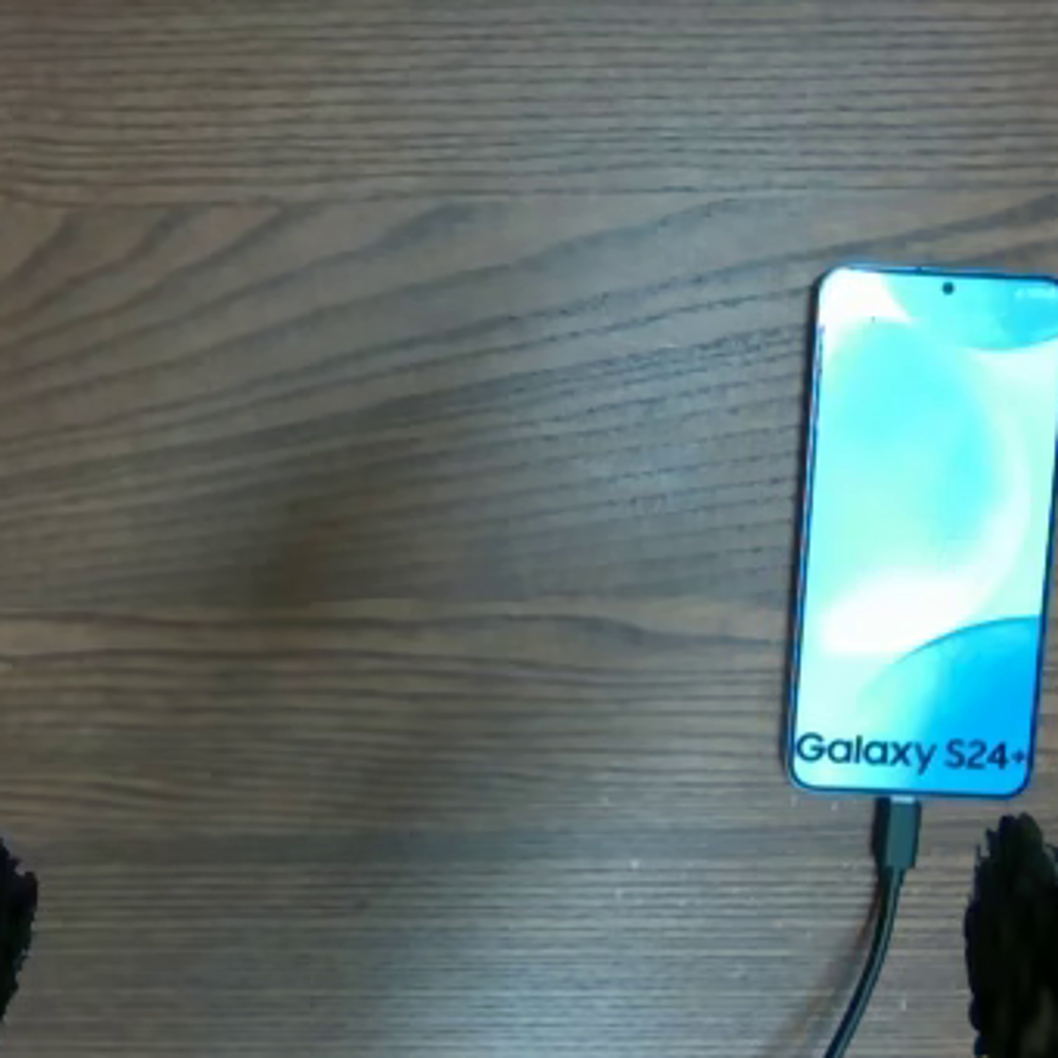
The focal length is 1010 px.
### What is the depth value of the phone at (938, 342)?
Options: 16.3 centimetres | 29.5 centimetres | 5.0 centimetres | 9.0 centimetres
29.5 centimetres

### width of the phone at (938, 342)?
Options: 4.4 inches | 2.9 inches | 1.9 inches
2.9 inches

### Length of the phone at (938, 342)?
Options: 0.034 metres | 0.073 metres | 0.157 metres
0.157 metres

